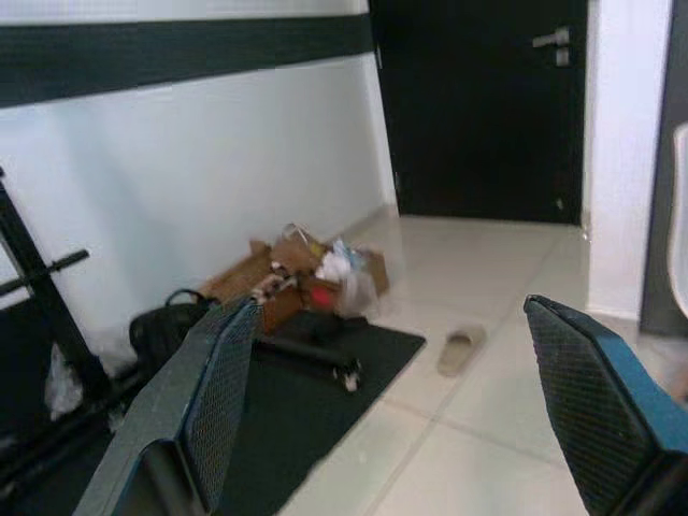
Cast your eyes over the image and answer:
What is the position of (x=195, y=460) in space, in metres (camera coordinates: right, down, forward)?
(-0.024, 0.035, 0.072)

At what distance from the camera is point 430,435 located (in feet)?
3.488

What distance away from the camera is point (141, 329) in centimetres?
122.4

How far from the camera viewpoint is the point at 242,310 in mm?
102

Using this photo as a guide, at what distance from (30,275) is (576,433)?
50.06 inches

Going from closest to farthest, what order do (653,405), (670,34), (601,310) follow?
(653,405) < (670,34) < (601,310)

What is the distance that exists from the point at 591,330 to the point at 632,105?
1200mm

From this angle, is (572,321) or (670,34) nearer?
(572,321)

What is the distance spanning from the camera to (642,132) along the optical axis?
1.048m

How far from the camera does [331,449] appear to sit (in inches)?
42.37

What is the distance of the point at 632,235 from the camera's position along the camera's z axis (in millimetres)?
1141

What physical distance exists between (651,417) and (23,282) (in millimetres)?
1279

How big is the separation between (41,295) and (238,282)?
2.090 ft

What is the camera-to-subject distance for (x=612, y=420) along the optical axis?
74 millimetres

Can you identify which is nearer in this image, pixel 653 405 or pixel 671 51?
pixel 653 405

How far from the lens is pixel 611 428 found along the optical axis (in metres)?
0.075

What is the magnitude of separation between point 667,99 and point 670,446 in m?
1.212

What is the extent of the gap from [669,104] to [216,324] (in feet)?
4.046

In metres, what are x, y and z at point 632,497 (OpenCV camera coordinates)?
(0.049, 0.042, 0.075)

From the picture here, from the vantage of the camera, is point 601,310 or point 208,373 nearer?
point 208,373

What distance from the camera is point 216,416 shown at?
81 mm

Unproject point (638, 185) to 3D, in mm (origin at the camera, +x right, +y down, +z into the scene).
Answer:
(734, -158, 1090)

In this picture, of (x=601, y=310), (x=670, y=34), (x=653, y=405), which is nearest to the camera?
(x=653, y=405)
